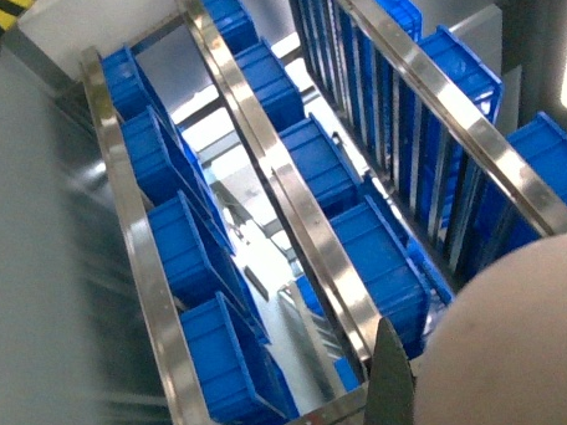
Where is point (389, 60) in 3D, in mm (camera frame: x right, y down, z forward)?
(364, -526, 1758)

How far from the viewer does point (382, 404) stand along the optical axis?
0.107 metres

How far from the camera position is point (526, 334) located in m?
0.077

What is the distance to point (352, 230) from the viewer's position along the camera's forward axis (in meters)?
1.540

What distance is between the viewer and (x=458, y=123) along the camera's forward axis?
1.516 m

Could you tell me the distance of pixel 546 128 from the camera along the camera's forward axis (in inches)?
59.27

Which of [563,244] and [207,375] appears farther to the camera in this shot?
[207,375]

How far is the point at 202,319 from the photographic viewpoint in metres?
1.606

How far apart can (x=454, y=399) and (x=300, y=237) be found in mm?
1407

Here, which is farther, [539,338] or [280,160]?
[280,160]

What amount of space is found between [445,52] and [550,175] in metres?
0.590

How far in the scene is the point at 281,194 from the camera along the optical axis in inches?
62.34

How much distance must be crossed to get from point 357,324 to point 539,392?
1.292 metres

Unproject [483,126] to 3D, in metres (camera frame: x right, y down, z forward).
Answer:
(0.575, -0.250, 1.487)

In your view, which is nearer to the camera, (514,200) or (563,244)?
(563,244)

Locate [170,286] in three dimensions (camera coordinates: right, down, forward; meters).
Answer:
(-0.385, 0.254, 1.696)

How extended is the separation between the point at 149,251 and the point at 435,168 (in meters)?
1.033

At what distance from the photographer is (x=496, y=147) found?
1435 millimetres

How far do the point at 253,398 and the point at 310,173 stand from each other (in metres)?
0.737

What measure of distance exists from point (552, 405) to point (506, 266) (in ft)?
0.084

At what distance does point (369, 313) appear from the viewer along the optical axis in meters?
1.311
